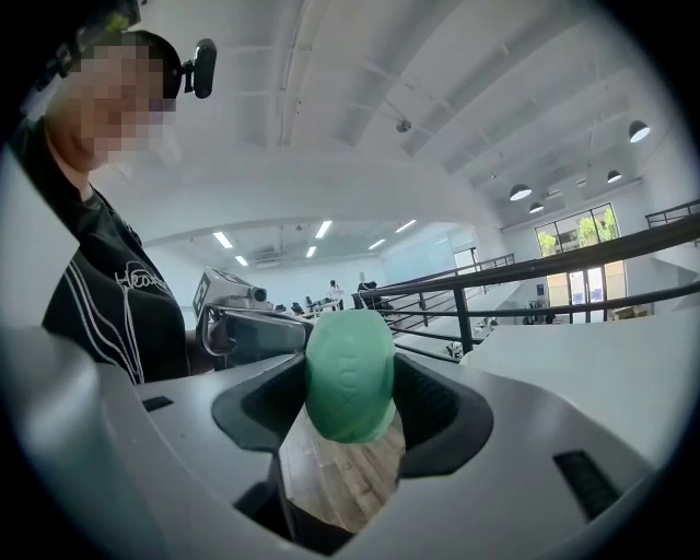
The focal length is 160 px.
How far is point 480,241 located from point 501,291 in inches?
69.91

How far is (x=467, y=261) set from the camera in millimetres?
5428

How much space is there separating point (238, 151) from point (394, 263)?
6.322 meters

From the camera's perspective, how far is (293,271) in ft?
22.896

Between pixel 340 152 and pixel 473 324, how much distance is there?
4362mm

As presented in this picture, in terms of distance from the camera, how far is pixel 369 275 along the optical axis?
758.5 cm

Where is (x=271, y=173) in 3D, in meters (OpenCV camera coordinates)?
(-1.119, -1.494, 2.018)

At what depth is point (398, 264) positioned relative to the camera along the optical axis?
676.3cm

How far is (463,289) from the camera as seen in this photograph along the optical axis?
919 mm

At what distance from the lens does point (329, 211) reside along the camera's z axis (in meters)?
2.319

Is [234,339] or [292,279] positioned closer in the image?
[234,339]

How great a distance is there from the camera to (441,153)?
3.140 m

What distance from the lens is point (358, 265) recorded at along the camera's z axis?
752.8 centimetres

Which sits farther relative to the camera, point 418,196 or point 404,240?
point 404,240

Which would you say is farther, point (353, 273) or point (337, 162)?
point (353, 273)

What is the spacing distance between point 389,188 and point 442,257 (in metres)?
3.996

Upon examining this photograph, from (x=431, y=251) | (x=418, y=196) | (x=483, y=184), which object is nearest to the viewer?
(x=418, y=196)

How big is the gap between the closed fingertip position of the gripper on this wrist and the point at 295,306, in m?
5.581

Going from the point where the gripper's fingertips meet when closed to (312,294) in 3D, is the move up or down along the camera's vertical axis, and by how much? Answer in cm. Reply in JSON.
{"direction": "down", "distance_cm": 73.2}

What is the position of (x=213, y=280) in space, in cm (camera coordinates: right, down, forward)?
(-16.2, 0.4, 16.5)

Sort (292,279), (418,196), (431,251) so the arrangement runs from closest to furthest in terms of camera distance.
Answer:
(418,196) < (431,251) < (292,279)

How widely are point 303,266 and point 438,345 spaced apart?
600.5 centimetres

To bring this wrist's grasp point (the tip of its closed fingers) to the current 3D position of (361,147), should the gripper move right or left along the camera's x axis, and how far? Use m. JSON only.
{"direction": "right", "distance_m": 0.236}

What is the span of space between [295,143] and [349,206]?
1.414m

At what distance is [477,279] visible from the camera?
773 millimetres

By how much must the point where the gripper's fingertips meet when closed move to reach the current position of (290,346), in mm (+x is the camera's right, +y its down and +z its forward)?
(-48, 11, 35)

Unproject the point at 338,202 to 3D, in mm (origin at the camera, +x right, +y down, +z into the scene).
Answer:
(-169, -1134, 2392)
